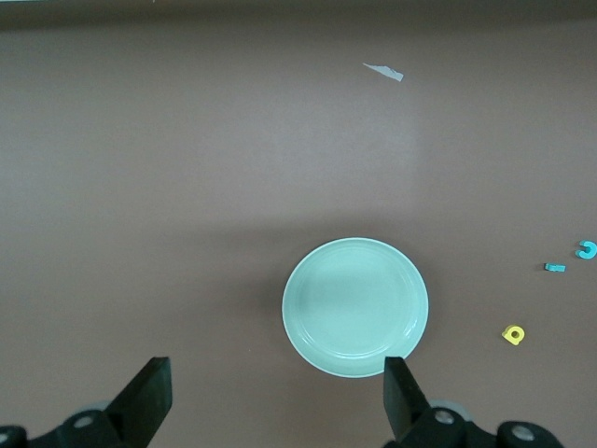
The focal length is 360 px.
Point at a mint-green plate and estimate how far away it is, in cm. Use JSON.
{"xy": [355, 305], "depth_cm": 50.9}
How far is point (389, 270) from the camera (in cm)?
50.0
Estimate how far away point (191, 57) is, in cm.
47.9
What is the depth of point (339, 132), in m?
0.485
